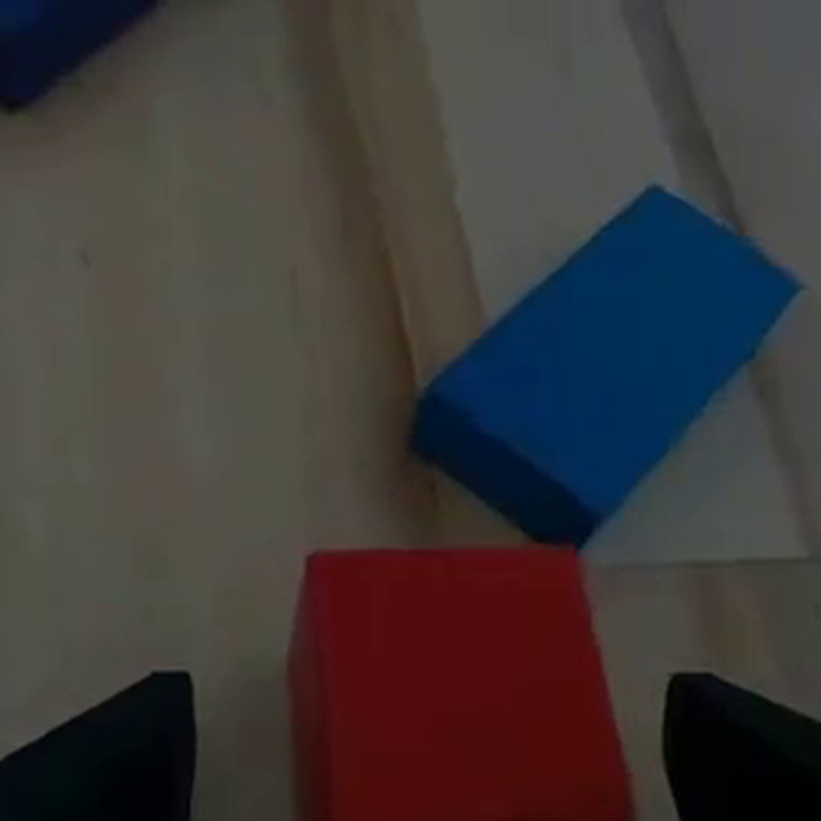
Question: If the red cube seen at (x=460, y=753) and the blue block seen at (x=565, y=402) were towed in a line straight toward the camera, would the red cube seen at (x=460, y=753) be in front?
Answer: yes

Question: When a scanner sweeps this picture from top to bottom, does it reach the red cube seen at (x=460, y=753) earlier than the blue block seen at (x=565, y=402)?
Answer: no

